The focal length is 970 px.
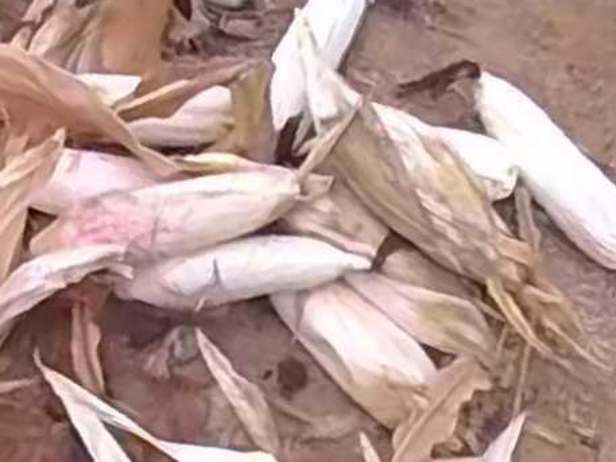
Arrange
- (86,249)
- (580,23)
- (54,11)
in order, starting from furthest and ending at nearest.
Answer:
1. (54,11)
2. (580,23)
3. (86,249)

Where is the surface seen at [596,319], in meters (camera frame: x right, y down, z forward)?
(0.235, 0.073, 0.788)

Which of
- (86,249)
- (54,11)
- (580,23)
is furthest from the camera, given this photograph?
(54,11)

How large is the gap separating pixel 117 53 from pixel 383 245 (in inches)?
12.29

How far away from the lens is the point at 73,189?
32.04 inches

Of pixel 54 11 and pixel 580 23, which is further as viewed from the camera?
pixel 54 11

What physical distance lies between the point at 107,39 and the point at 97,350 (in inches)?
11.46

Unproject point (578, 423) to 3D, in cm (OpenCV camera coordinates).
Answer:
(21.9, 15.6, 78.2)

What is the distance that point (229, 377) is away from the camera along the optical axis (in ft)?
2.520

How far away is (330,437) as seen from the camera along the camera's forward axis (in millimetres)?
780

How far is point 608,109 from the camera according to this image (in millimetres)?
853

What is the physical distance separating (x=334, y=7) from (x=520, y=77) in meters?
0.186

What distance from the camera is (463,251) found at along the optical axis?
0.744m

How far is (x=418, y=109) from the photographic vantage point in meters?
0.917

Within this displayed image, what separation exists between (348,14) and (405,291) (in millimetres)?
289

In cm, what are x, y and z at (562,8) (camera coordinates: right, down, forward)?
(23.5, -20.5, 89.3)

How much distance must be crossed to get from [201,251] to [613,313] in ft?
1.121

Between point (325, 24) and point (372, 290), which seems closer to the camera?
point (372, 290)

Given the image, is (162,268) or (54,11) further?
(54,11)

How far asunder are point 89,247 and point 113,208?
4.1cm

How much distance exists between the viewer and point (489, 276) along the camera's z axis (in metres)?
0.747

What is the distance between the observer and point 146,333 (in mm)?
778

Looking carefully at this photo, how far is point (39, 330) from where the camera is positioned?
32.32 inches
